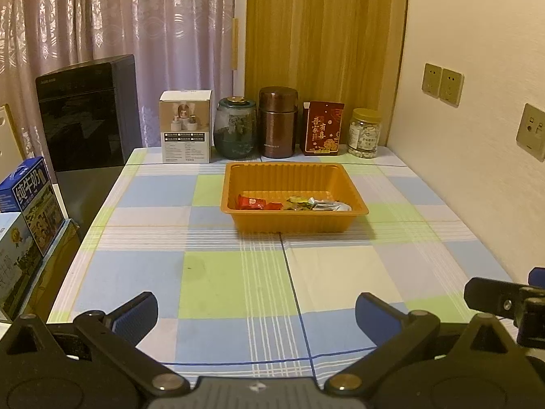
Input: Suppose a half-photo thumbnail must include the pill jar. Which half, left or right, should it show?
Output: Right
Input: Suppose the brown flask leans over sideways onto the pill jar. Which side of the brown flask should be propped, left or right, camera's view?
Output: Right
